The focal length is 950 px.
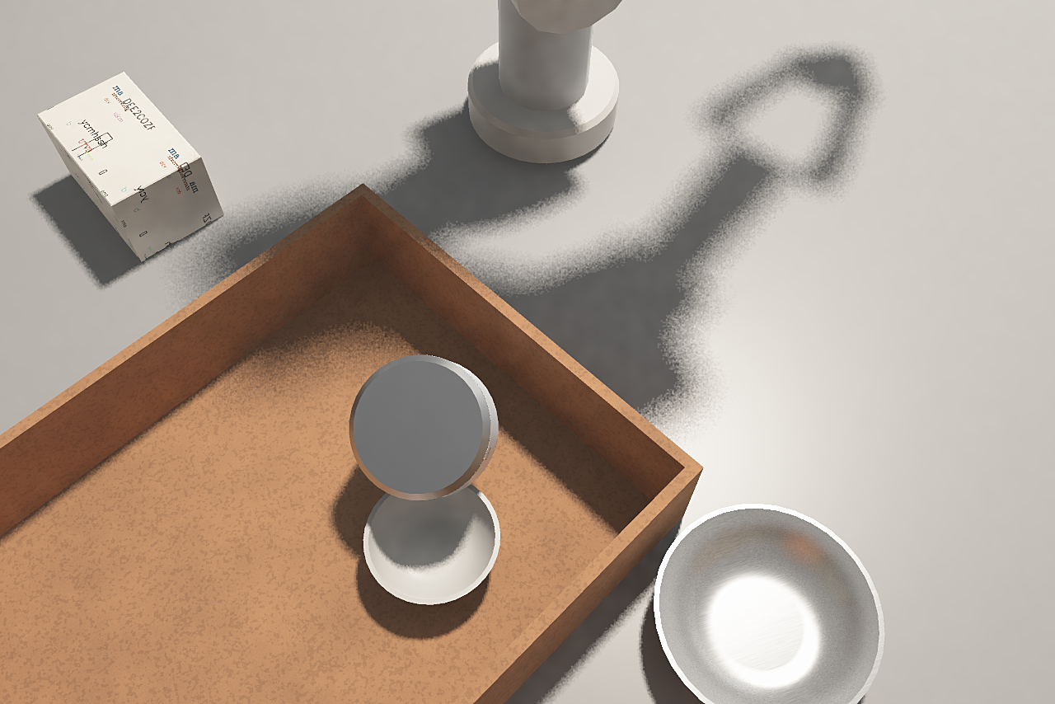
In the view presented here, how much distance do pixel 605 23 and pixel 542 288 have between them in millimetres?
296

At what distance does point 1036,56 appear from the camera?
83.8cm

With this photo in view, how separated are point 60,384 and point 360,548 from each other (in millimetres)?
245

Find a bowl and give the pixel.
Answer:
(768, 610)

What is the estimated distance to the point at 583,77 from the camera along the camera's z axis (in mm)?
736

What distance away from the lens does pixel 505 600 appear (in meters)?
0.575

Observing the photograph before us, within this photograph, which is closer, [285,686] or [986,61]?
[285,686]

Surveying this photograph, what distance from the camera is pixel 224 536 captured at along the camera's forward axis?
594mm

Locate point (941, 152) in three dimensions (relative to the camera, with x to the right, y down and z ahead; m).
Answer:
(0.338, -0.162, 0.776)

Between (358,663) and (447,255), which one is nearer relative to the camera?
(358,663)

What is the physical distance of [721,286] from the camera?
0.703 m

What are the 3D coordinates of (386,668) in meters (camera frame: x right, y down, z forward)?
(-0.082, 0.184, 0.553)

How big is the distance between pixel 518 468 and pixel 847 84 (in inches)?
18.03

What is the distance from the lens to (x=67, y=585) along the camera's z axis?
0.576m

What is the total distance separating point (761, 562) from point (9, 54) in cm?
74.2

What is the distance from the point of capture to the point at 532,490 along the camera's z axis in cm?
61.3

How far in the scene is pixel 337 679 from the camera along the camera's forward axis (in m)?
0.550

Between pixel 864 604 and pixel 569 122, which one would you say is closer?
pixel 864 604
